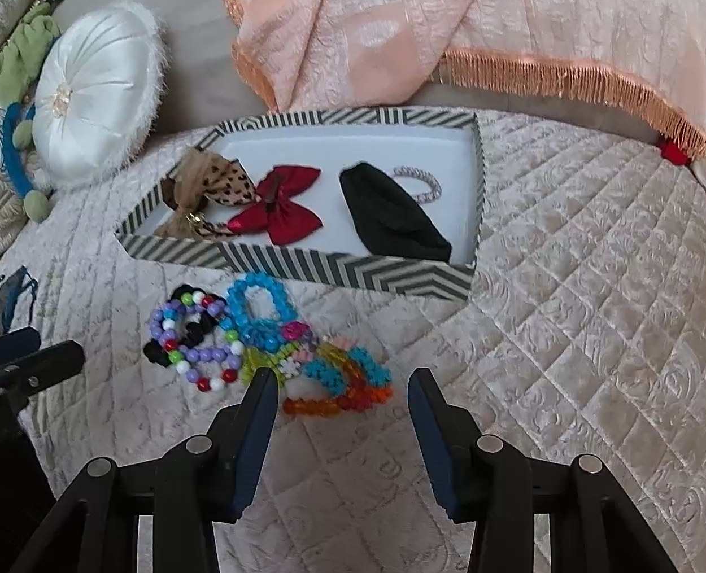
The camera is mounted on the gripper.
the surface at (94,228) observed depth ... 15 inches
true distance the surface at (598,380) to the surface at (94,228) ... 22 inches
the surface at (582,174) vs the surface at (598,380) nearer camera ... the surface at (598,380)
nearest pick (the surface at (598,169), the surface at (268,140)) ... the surface at (598,169)
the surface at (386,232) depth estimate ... 9 inches
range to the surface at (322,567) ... 5 inches
